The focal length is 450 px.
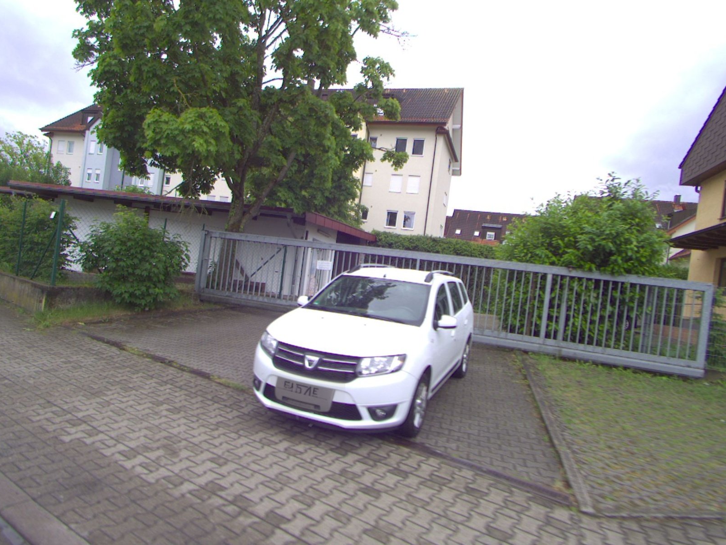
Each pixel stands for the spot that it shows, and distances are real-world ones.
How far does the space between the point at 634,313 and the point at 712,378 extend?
5.45 ft

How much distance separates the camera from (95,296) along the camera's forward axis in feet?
28.8

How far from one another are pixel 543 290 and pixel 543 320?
0.58 meters

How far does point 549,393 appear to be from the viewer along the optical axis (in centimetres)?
612

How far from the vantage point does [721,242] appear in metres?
15.1

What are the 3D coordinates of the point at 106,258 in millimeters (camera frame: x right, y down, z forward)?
(-4727, -254, 8111)

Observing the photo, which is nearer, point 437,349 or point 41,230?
point 437,349

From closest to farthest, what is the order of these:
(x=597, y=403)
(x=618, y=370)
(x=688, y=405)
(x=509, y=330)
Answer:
(x=597, y=403) → (x=688, y=405) → (x=618, y=370) → (x=509, y=330)

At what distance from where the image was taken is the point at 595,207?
929 centimetres

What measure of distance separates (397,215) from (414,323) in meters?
31.2

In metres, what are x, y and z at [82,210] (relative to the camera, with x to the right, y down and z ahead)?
(-11.35, -2.41, 17.80)

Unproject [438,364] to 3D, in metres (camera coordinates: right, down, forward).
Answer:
(0.79, 0.94, 4.75)

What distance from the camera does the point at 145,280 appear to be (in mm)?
8575

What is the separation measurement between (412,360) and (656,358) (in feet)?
21.0

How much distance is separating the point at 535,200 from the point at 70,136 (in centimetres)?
5362

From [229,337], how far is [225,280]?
3.70 m

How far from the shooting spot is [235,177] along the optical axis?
10.6 metres

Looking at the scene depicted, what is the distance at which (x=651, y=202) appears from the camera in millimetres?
8453

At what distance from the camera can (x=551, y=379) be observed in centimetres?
684

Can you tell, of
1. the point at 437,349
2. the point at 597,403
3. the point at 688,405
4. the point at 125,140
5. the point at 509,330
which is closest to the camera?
the point at 437,349

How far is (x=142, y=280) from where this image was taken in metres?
8.53

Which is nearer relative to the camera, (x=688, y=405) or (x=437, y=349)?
(x=437, y=349)

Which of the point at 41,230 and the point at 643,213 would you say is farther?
the point at 41,230
